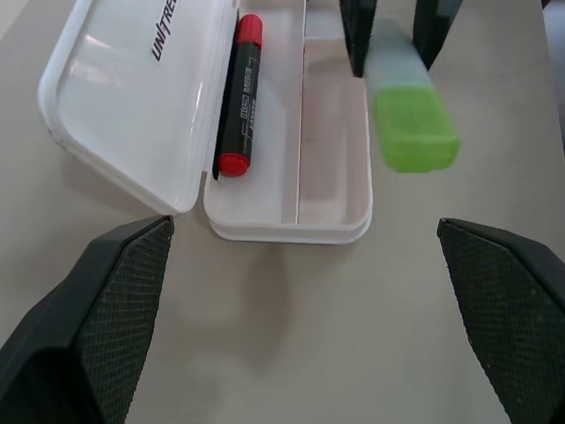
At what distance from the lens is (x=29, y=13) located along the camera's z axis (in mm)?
352

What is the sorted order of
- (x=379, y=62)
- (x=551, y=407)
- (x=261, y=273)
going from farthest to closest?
1. (x=261, y=273)
2. (x=379, y=62)
3. (x=551, y=407)

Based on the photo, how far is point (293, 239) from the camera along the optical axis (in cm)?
21.4

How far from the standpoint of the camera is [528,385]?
68 mm

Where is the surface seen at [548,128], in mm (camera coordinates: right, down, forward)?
(166, -52, 244)

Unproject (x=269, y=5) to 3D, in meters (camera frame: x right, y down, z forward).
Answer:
(-0.010, -0.155, 0.292)

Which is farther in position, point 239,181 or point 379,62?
point 239,181

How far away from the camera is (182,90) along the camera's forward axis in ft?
0.677

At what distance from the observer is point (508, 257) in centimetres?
7.3

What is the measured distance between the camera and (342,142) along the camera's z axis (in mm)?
240

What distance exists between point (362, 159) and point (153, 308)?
168 mm

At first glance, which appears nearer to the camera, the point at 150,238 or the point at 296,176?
the point at 150,238

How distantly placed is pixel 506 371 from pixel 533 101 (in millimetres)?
241

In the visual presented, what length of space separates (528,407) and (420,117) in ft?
0.282

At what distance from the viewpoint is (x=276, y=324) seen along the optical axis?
208mm

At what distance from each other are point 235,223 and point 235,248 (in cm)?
2.2

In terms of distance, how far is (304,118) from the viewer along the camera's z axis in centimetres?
25.1

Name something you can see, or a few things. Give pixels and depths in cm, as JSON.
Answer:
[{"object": "red marker", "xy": [240, 95], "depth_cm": 23.5}]
